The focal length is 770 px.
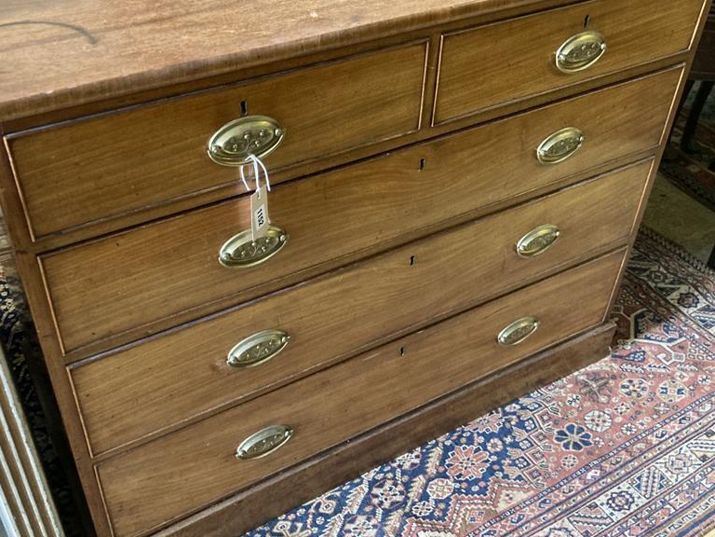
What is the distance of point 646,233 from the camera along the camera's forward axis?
2.21 m

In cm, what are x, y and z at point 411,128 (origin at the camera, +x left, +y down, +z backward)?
(-8, -21, -113)

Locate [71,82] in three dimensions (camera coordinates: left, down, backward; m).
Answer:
(0.31, -0.20, -0.82)

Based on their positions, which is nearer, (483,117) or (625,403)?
(483,117)

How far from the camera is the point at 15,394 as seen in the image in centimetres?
103

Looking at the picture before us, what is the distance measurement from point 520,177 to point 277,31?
1.85 ft

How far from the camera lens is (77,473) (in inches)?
48.0

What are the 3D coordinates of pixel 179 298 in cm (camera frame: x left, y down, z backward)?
(25, 4, -106)

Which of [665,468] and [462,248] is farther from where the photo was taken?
[665,468]

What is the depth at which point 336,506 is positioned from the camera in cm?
150

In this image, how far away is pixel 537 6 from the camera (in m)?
1.12

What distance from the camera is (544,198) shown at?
1401mm

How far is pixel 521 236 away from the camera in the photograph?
143 centimetres

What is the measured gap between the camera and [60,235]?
0.91 m

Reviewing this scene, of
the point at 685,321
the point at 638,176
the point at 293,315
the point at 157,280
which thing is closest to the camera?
the point at 157,280

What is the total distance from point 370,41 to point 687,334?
50.5 inches

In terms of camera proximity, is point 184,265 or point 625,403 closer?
point 184,265

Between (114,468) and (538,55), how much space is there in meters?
0.90

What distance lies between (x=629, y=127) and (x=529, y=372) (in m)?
0.58

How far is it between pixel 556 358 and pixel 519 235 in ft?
1.41

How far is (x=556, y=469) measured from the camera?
1.59 m

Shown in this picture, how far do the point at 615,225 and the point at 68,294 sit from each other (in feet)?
3.57

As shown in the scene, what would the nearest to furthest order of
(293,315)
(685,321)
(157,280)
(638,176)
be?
(157,280) → (293,315) → (638,176) → (685,321)
